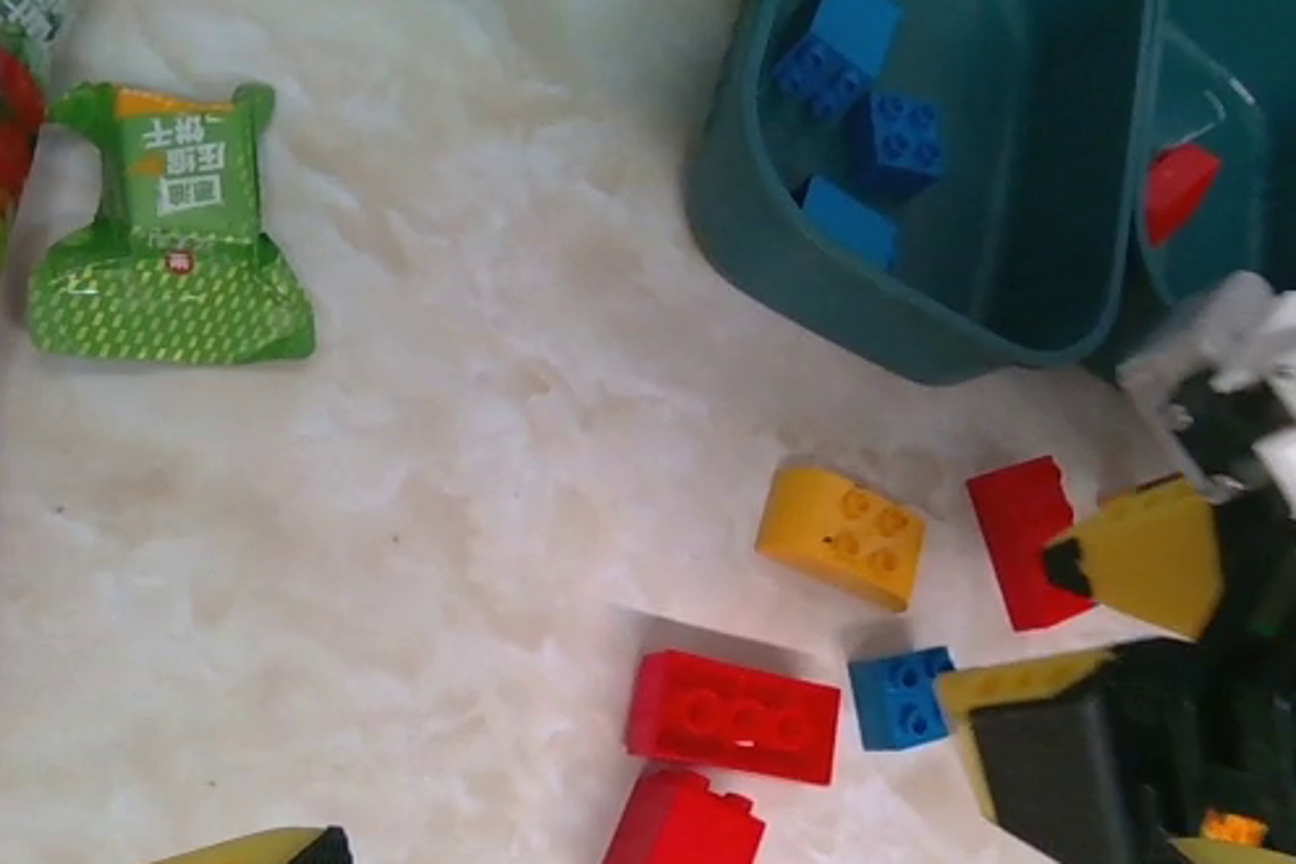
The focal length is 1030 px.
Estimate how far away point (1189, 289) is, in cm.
50.6
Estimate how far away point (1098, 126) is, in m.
0.419
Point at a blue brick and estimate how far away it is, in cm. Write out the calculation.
Pixel: (896, 702)
Opposite edges: (897, 654), (914, 744)
Size in pixels = sqrt((914 - 897)**2 + (744 - 654)**2) = 92 px
Real size ~ 3.1 cm
Depth = focal length * real size / size in pixels = 1030 * 3.1 / 92 = 34.7 cm
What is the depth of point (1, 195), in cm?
24.3
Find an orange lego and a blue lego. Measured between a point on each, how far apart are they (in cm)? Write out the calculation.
Orange lego: at (839, 532), depth ~ 35.4 cm
Blue lego: at (839, 56), depth ~ 38.0 cm
Offset in the image plane ~ 17.6 cm
Depth offset = 38.0 - 35.4 = 2.6 cm
Distance = sqrt(offset in the image plane**2 + depth offset**2) = sqrt(17.6**2 + 2.6**2) = 17.8 cm
